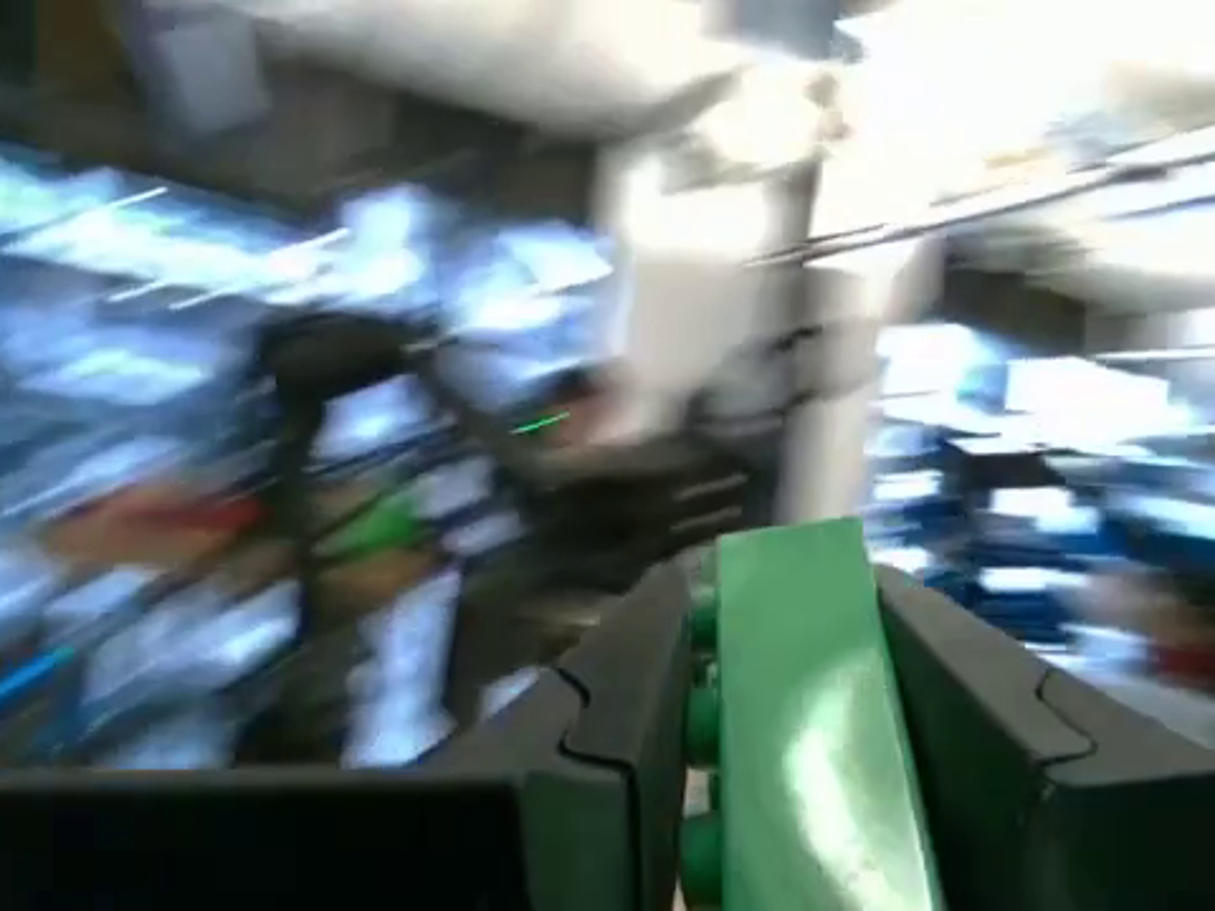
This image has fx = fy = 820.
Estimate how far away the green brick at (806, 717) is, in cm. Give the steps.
Real size ≈ 1.8 cm
Edge pixels: (721, 720), (901, 714)
Size in the image = √((901 − 721)² + (720 − 714)²) = 180 px
Distance = focal length × real size / size in the image = 820 × 1.8 / 180 = 8.2 cm
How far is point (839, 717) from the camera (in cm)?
8.1
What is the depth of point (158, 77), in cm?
283.3
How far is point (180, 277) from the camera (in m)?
2.900
